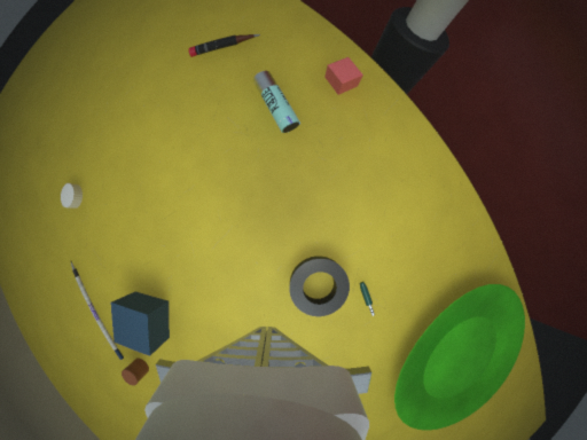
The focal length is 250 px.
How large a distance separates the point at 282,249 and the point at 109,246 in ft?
0.697

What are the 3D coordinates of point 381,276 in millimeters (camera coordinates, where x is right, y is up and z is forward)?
(92, -59, 243)

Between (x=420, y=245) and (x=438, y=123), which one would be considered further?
(x=438, y=123)

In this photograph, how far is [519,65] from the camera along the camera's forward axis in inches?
9.57

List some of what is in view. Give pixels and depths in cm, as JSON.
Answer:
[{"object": "battery", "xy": [276, 102], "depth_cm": 22.3}, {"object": "cube", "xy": [140, 322], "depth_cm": 19.2}, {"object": "cylinder", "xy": [135, 371], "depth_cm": 21.2}, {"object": "plate", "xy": [461, 359], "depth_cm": 23.9}, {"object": "pen", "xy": [95, 313], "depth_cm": 23.4}, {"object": "plug", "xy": [367, 297], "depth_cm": 23.5}]

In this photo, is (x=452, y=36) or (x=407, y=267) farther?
(x=452, y=36)

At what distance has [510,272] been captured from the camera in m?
0.245

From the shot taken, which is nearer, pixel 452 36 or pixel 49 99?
pixel 49 99

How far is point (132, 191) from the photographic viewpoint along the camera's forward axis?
0.791 feet

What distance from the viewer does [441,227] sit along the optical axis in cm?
24.4

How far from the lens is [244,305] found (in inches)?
9.50

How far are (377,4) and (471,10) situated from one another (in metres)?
0.249

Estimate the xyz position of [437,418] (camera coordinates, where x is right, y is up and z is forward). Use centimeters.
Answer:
(20.4, -28.2, 22.5)

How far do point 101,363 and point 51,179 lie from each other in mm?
284

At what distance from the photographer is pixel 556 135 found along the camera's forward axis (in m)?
0.253

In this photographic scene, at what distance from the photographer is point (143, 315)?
0.632 feet

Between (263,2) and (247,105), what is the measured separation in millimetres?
177

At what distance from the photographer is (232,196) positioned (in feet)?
0.795
